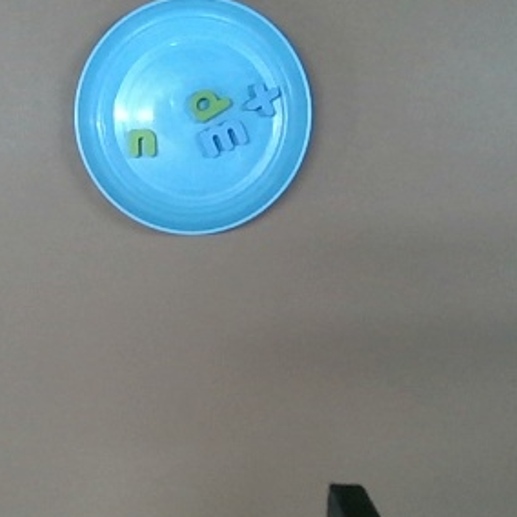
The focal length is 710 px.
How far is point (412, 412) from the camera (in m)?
0.642
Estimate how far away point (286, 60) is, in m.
0.585
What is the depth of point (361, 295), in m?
0.629
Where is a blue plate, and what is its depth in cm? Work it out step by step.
Pixel: (122, 193)
Opposite edges: (75, 115), (312, 115)
Apparent size = 312 - 75 = 237 px
Real size ≈ 19.9 cm
Distance from the camera = focal length · real size / apparent size = 710 · 19.9 / 237 = 59.6 cm
